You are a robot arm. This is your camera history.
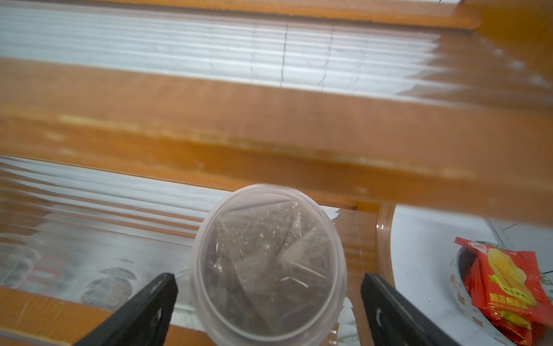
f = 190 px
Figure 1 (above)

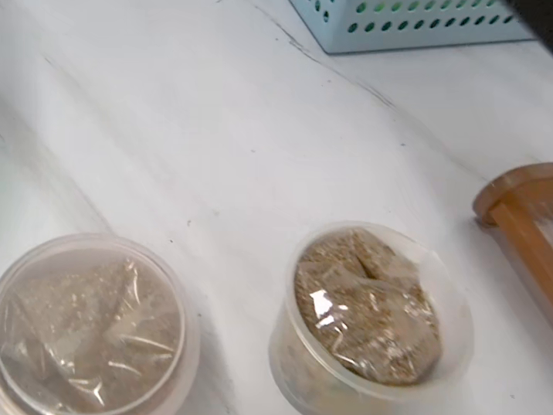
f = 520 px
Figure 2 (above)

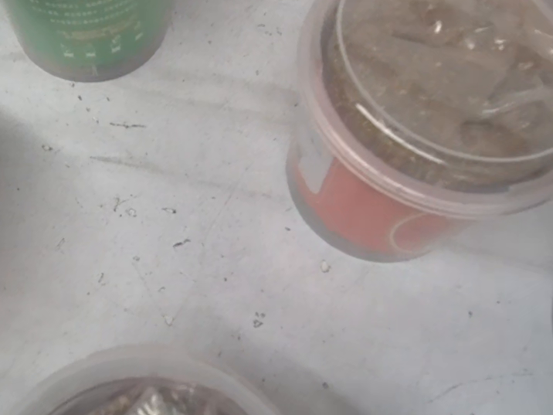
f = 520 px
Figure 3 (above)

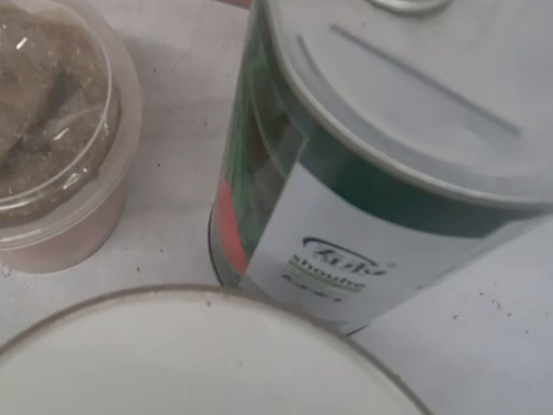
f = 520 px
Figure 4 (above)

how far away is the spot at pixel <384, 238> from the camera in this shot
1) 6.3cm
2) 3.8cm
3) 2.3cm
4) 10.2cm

4

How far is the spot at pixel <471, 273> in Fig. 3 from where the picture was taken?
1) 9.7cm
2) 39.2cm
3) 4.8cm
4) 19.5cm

4

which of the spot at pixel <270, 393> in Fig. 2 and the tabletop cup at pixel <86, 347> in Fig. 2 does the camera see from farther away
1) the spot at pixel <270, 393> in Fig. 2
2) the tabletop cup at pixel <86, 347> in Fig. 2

1

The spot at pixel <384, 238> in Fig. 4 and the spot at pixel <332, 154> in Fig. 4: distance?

2.1cm

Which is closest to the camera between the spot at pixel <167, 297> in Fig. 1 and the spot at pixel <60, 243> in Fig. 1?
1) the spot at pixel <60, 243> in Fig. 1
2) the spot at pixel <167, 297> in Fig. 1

2

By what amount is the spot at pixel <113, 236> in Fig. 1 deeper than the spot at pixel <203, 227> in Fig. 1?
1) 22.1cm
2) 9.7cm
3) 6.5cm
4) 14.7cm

1

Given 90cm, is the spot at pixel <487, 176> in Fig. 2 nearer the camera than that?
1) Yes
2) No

1

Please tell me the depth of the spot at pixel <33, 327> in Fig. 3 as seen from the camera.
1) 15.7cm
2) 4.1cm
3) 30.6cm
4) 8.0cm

1

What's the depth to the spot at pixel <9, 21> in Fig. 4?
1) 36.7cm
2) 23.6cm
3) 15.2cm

3

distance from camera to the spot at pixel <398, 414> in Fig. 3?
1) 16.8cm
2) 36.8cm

1

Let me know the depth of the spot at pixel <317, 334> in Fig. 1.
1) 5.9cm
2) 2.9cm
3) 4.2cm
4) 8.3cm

4

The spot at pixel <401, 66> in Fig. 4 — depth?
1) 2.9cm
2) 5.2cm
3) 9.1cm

3

